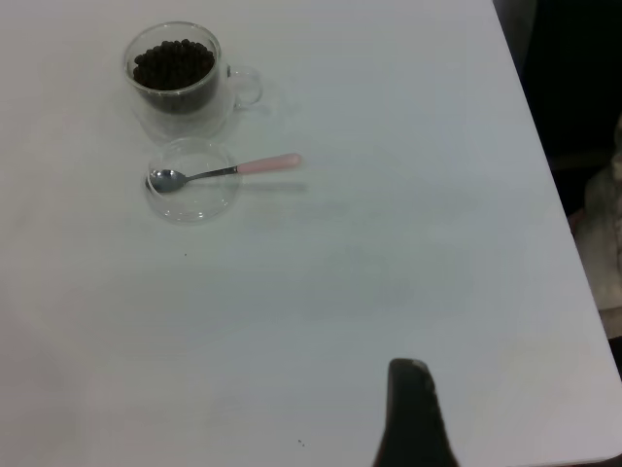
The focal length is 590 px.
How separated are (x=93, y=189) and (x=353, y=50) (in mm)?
302

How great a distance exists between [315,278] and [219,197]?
122 millimetres

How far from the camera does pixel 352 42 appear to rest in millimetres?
637

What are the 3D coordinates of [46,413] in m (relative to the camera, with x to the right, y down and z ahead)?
(-0.199, 0.134, 0.457)

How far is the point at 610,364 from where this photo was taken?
467 mm

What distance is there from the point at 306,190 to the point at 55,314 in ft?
0.790

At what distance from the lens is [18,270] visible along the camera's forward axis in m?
0.514

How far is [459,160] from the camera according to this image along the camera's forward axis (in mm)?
562

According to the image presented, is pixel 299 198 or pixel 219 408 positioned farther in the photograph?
pixel 299 198

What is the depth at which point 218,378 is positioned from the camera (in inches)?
18.39

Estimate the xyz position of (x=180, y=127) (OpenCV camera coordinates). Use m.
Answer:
(-0.120, -0.106, 0.569)

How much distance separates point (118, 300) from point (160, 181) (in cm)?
11.9

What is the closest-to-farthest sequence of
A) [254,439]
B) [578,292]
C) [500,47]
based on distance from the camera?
1. [254,439]
2. [578,292]
3. [500,47]

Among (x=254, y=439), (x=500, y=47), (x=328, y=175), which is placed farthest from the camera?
(x=500, y=47)

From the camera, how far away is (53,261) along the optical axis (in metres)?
0.518

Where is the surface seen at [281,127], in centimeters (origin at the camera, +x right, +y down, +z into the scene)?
(-2.4, -11.0, 58.4)

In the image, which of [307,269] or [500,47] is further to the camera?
[500,47]

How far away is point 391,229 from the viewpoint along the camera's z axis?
20.79 inches

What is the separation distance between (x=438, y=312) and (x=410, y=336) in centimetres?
3.2

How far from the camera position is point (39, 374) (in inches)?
18.55

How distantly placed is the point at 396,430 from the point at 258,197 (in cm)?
46.0

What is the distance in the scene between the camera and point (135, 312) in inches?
19.46

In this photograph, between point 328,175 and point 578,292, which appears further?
point 328,175
